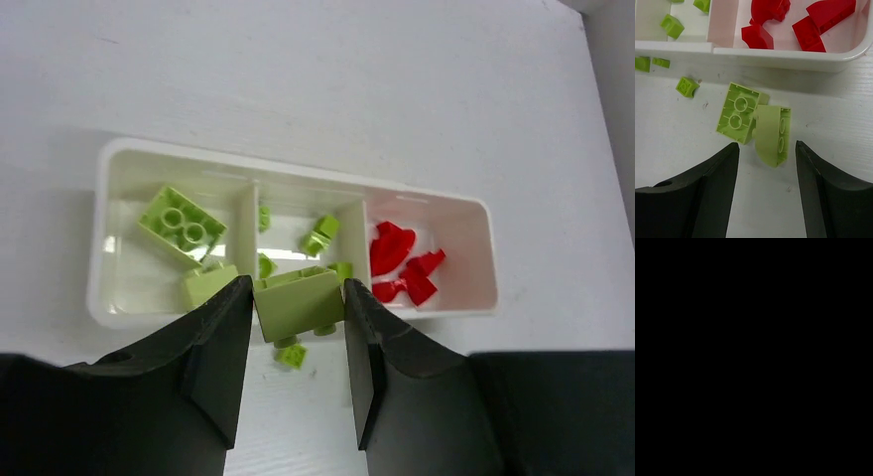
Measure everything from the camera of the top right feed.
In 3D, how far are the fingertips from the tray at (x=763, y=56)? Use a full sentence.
The gap between the jaw tips and the tray at (x=763, y=56) is about 66 millimetres.

